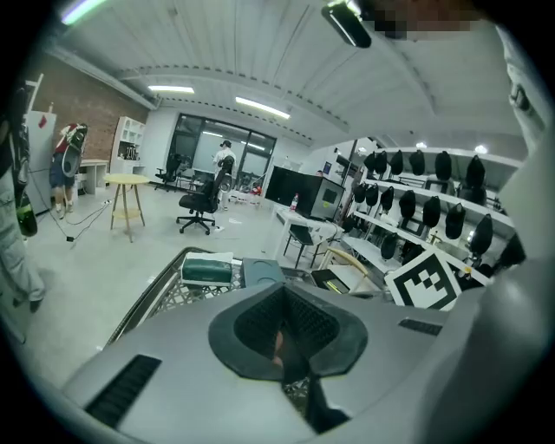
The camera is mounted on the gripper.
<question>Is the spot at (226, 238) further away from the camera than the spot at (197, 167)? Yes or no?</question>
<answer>no</answer>
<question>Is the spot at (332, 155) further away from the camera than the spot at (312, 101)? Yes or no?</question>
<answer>yes</answer>
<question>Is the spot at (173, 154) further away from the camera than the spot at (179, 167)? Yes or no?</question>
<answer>no</answer>
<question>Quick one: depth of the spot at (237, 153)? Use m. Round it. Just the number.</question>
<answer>4.1</answer>
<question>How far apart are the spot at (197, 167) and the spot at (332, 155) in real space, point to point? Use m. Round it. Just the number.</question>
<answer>5.0</answer>
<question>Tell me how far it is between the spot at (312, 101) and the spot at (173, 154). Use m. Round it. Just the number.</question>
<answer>3.9</answer>
